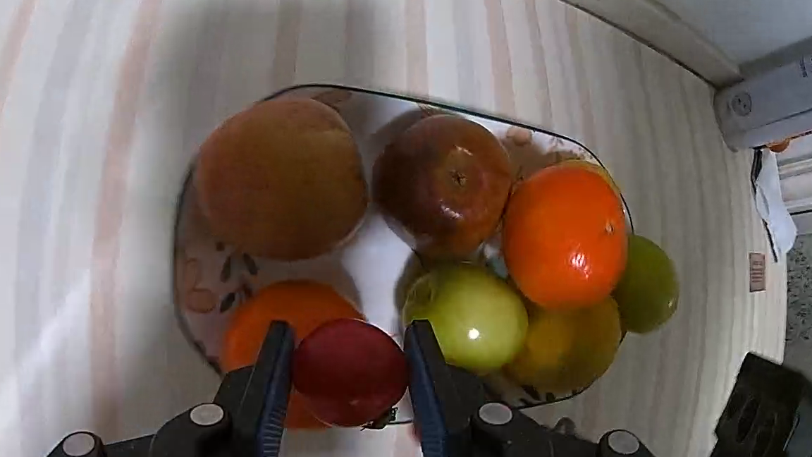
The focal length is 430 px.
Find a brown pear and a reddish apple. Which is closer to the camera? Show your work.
Brown pear: at (280, 178), depth ≈ 14.8 cm
Reddish apple: at (442, 183), depth ≈ 17.2 cm
Comparison: 14.8 < 17.2
Answer: brown pear
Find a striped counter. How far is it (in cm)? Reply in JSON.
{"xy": [60, 162], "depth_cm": 18.7}
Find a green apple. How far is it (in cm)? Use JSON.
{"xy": [466, 315], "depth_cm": 17.6}
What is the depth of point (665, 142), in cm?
32.0
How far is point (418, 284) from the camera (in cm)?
19.6
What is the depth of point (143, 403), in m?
0.18
